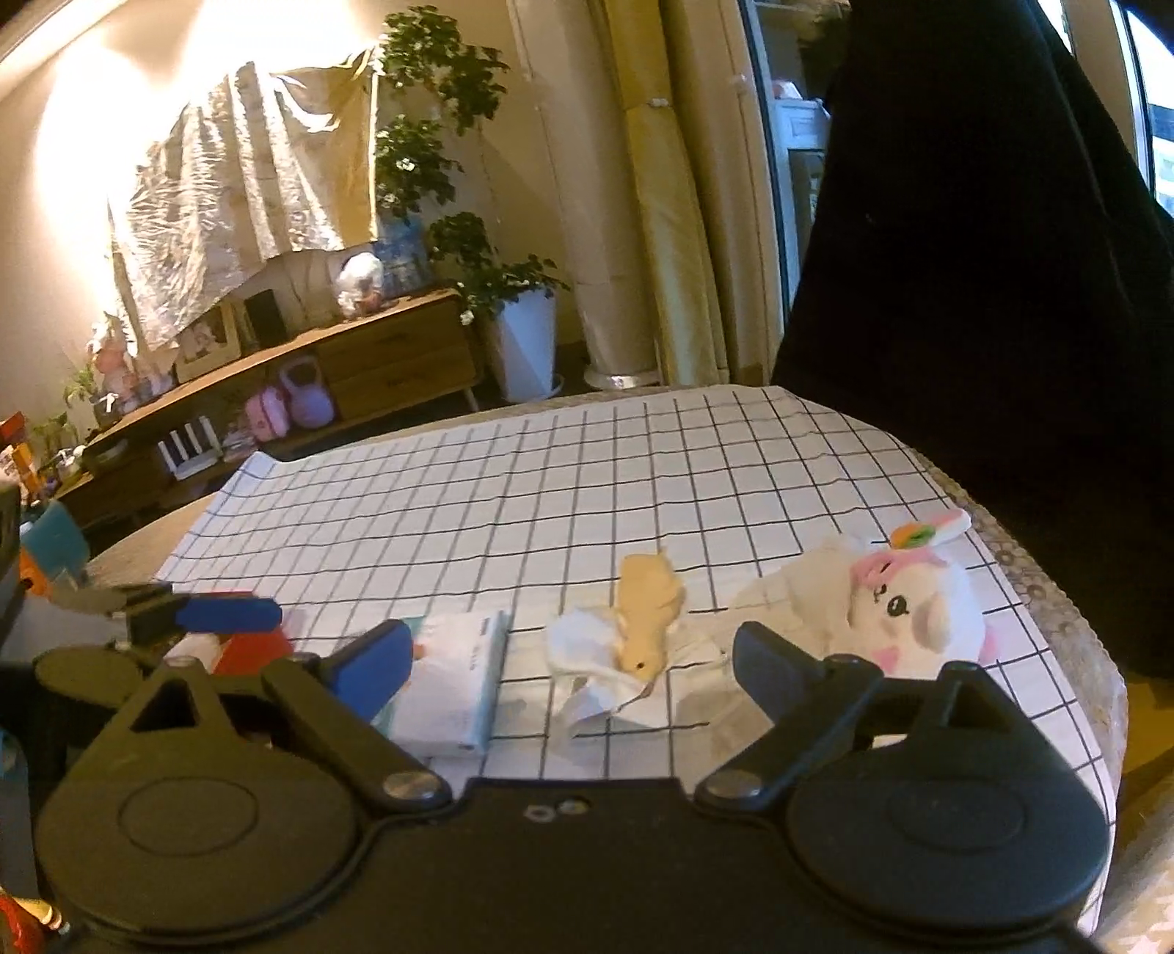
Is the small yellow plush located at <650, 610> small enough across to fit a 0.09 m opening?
yes
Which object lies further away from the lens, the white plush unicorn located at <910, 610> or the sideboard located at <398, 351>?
sideboard
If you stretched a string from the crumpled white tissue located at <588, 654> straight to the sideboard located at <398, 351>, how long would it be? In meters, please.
1.482
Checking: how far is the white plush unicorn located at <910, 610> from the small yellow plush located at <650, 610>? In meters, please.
0.162
